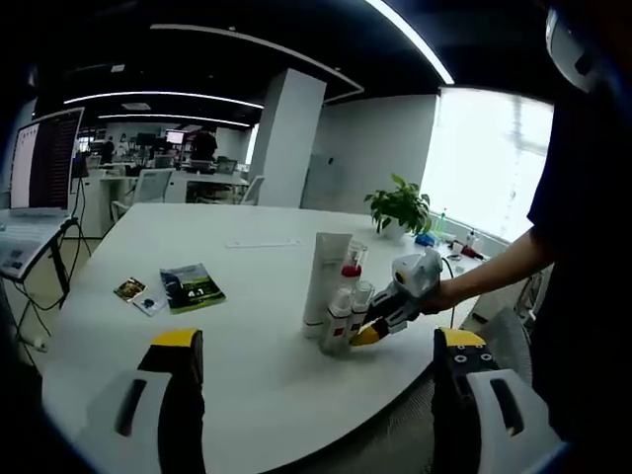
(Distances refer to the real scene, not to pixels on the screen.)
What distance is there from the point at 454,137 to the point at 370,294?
2683 millimetres

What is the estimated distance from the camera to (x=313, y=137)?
304.3 cm

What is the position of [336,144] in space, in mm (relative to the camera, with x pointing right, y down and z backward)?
(296, -1711, -3610)

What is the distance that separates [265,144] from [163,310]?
9.844 feet

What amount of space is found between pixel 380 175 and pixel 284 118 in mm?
1647

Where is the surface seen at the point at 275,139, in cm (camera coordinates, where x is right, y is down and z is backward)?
(-65.3, -140.4, -274.4)

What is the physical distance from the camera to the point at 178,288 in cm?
34.9

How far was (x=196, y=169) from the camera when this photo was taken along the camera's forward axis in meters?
2.888

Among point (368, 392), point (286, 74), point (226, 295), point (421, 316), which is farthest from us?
point (286, 74)

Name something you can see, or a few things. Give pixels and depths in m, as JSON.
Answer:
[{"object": "tall tube", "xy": [325, 278], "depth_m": 0.299}, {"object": "table", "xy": [247, 286], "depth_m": 0.437}]

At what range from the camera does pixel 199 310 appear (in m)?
0.321

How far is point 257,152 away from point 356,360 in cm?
331.7

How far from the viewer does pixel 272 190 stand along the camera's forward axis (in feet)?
9.911

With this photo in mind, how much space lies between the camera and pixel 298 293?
0.461 metres

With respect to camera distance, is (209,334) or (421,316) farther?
(421,316)

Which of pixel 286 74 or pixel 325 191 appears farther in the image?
pixel 325 191

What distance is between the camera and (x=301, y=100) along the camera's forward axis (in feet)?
8.821

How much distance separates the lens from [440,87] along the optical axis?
6.406 feet
